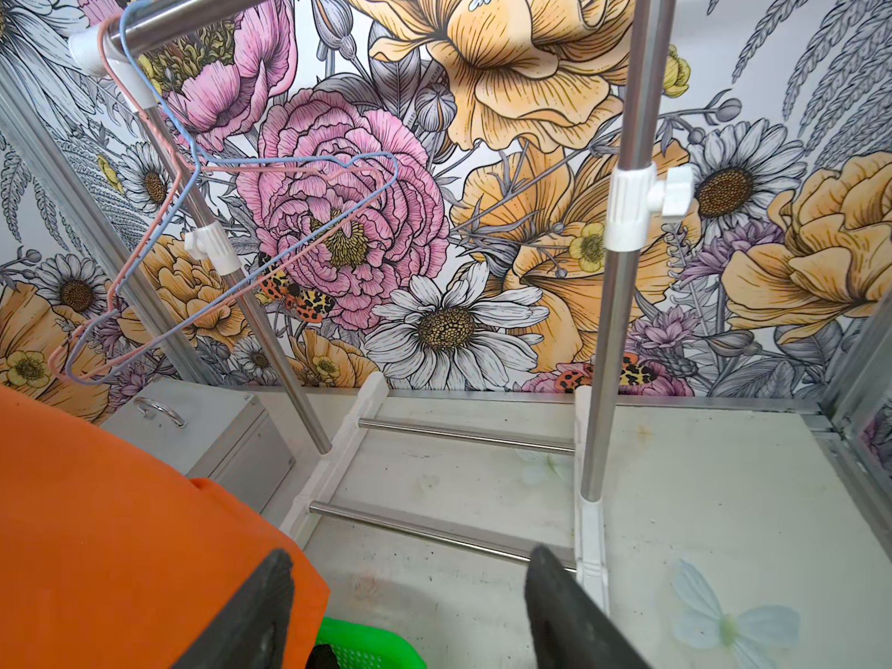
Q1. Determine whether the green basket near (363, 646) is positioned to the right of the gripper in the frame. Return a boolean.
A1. False

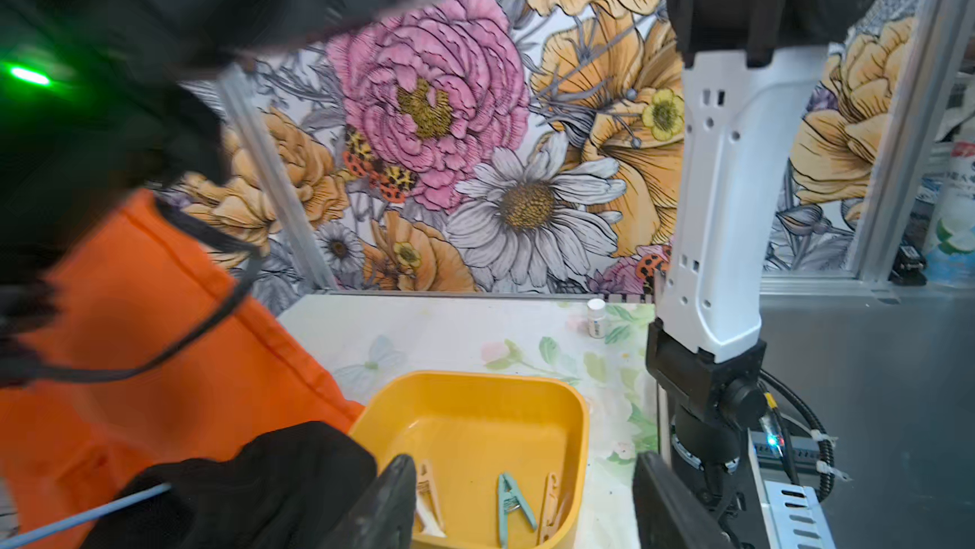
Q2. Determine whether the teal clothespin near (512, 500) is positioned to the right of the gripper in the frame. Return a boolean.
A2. False

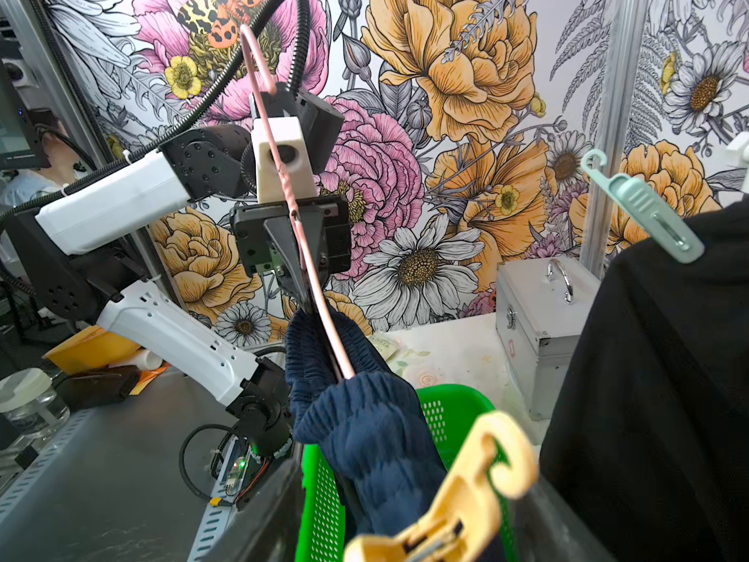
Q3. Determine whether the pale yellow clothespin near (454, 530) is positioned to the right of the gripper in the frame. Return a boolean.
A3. True

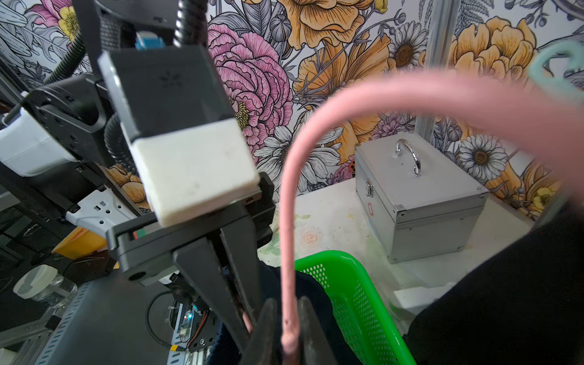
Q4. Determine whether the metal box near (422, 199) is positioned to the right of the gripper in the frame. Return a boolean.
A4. True

